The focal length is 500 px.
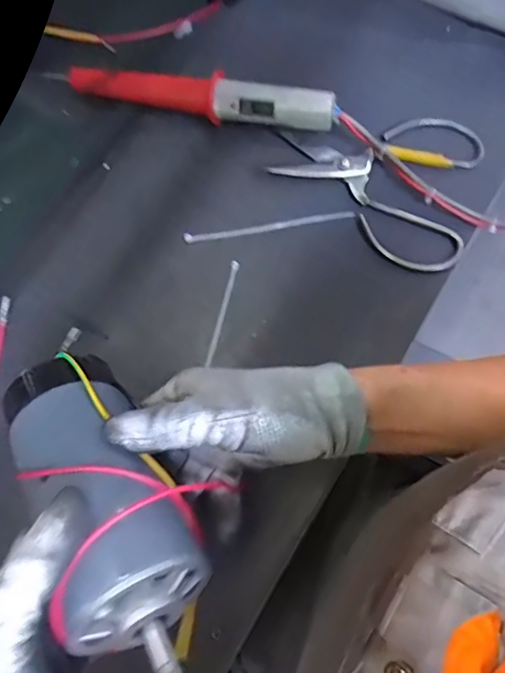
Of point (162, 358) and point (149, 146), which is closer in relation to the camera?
point (162, 358)

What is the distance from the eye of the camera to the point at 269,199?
1.467 ft

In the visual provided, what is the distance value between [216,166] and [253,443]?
28.6 cm

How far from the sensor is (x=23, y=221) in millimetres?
457

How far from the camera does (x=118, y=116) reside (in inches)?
19.10

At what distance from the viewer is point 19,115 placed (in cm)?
48.6

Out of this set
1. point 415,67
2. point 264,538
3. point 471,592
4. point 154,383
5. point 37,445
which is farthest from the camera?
point 415,67

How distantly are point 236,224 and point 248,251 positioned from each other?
3.2cm

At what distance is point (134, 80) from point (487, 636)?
19.00 inches

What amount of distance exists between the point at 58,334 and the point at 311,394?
0.789 feet

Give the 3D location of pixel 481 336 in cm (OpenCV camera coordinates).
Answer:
(58.4, 0.1, 127.7)

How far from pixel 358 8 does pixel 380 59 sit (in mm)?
61

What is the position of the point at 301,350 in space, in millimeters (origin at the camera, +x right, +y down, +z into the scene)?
(40, 12, 406)

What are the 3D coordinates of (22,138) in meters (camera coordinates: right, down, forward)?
(-0.220, -0.190, 0.477)

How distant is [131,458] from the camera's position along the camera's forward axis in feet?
0.902

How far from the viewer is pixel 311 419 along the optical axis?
272 millimetres

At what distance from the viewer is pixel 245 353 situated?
0.402 metres

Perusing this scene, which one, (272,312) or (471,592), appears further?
(272,312)

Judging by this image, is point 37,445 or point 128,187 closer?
point 37,445

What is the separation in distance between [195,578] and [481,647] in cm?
14.4

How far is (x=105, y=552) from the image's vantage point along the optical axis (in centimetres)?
24.7

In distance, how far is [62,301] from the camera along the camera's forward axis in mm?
429

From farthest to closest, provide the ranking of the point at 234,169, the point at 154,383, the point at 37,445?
the point at 234,169 > the point at 154,383 > the point at 37,445
